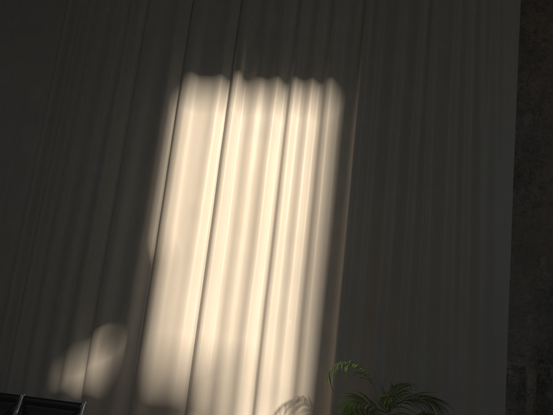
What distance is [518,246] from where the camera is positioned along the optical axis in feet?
18.0

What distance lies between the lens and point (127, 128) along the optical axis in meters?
6.31

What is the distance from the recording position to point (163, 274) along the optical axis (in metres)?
5.73

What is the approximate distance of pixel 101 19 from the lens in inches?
268

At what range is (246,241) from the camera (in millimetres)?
5757

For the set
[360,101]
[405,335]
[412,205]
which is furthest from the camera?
[360,101]

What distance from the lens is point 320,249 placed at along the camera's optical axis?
5.59 metres

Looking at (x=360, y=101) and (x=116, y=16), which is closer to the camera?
(x=360, y=101)

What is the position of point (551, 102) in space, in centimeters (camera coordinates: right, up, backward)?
(287, 109, -590)

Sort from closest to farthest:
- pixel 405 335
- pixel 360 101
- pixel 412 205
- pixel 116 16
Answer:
1. pixel 405 335
2. pixel 412 205
3. pixel 360 101
4. pixel 116 16

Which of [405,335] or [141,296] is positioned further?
[141,296]

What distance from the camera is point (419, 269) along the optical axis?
5351 millimetres

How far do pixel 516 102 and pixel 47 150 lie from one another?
512 cm

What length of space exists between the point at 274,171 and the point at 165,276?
1.61 metres

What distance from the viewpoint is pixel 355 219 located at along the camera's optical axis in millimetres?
5665

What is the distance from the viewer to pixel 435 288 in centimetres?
532

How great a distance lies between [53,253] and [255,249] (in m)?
2.22

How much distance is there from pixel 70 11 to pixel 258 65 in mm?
2396

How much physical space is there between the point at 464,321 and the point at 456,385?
2.03 ft

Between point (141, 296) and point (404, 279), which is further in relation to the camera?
point (141, 296)

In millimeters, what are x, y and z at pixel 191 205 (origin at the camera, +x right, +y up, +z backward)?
(-909, 12, -5951)

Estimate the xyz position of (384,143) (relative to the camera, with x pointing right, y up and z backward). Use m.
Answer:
(1.13, 0.65, -5.84)

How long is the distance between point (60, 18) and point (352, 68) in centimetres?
355
